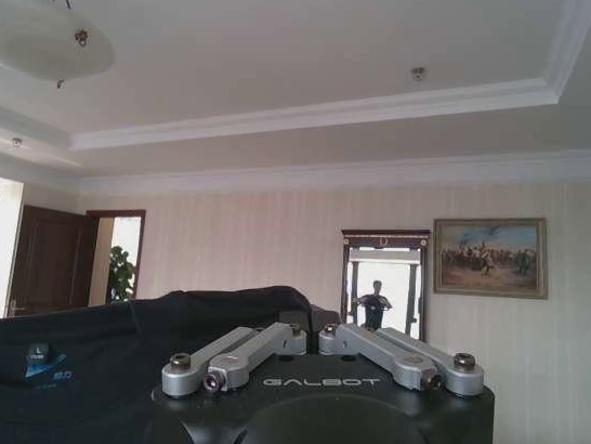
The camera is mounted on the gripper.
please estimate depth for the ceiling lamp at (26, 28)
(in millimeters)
1350

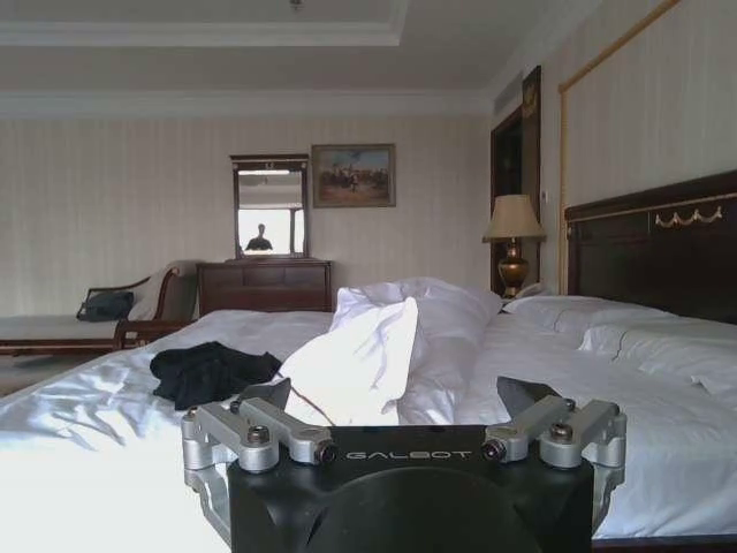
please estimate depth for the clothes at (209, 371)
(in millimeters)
1023

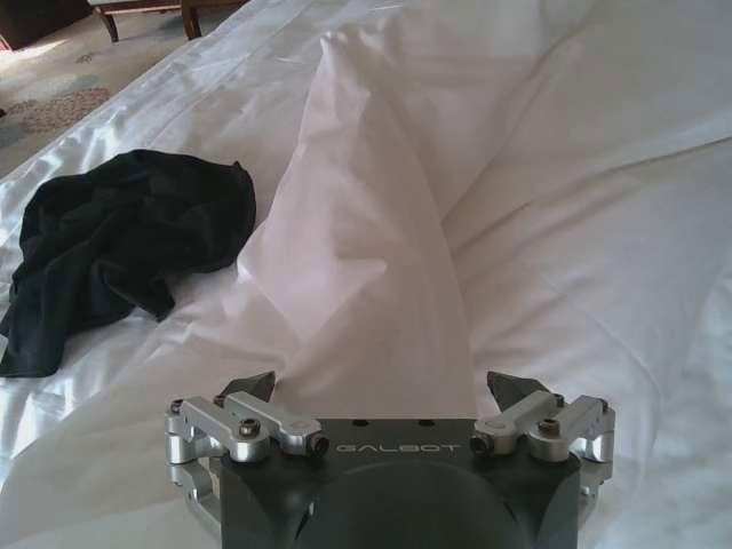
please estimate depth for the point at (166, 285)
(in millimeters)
533

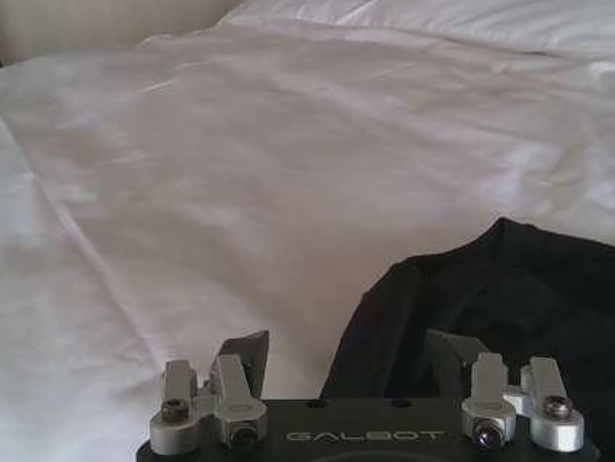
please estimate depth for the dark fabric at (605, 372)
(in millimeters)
272

